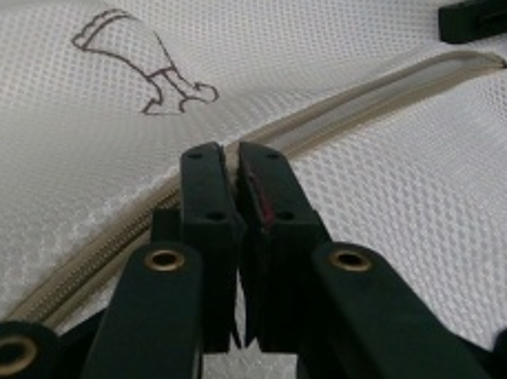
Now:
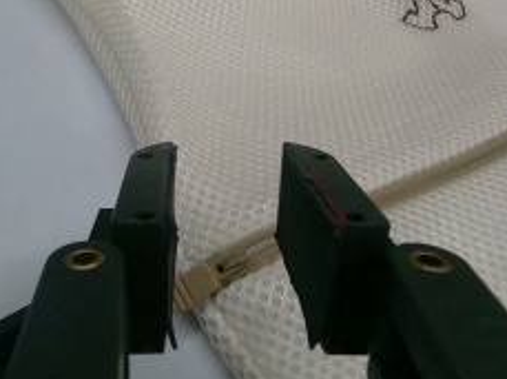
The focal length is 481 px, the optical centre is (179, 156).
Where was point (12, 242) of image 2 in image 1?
out of view
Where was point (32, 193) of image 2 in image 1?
out of view
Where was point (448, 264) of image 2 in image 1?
on the gripper
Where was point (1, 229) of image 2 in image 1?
out of view
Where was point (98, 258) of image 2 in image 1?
on the gripper
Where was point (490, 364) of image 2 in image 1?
on the gripper
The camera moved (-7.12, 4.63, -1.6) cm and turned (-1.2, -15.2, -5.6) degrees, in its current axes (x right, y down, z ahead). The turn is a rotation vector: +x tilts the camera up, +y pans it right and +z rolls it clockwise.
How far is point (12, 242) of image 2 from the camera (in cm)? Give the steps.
In image 1: out of view, so can't triangulate
Estimated depth ≈ 15.9 cm
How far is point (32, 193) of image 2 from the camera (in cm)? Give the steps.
In image 1: out of view, so can't triangulate
Estimated depth ≈ 17.1 cm
